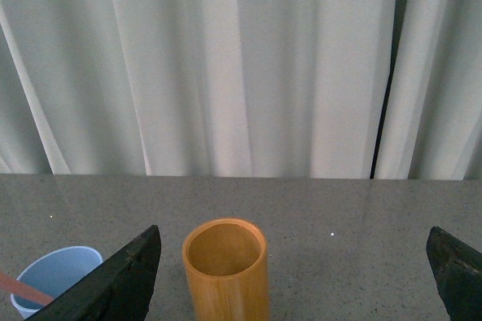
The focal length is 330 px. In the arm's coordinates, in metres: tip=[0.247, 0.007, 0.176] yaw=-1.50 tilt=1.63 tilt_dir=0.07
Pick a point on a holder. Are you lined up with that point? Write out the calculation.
Holder: pixel (226, 283)
Where the gripper would land, going straight down: below the picture
Offset right in the picture ≈ -0.041 m
Offset up in the picture ≈ 0.117 m
Picture right, in the arm's axes = (cos(yaw), sin(yaw)) = (cos(-1.50), sin(-1.50)) = (0.071, -0.997)
Picture up, in the arm's axes = (-sin(yaw), cos(yaw)) = (0.997, 0.071)
Move = offset right * picture right + offset up * picture up = -0.041 * (0.071, -0.997) + 0.117 * (0.997, 0.071) = (0.114, 0.049) m
Goal = tip + move = (0.247, 0.007) + (0.114, 0.049) = (0.361, 0.056) m
Length of the move = sqrt(0.114^2 + 0.049^2) = 0.124 m
Lined up (within 0.02 m)? 0.124 >= 0.02, so no
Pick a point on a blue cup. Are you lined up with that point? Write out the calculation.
Blue cup: pixel (55, 276)
Where the gripper would land, going straight down: below the picture
Offset right in the picture ≈ -0.227 m
Offset up in the picture ≈ 0.164 m
Picture right, in the arm's axes = (cos(yaw), sin(yaw)) = (cos(-1.50), sin(-1.50)) = (0.071, -0.997)
Picture up, in the arm's axes = (-sin(yaw), cos(yaw)) = (0.997, 0.071)
Move = offset right * picture right + offset up * picture up = -0.227 * (0.071, -0.997) + 0.164 * (0.997, 0.071) = (0.147, 0.238) m
Goal = tip + move = (0.247, 0.007) + (0.147, 0.238) = (0.394, 0.245) m
Length of the move = sqrt(0.147^2 + 0.238^2) = 0.280 m
Lined up (within 0.02 m)? 0.280 >= 0.02, so no
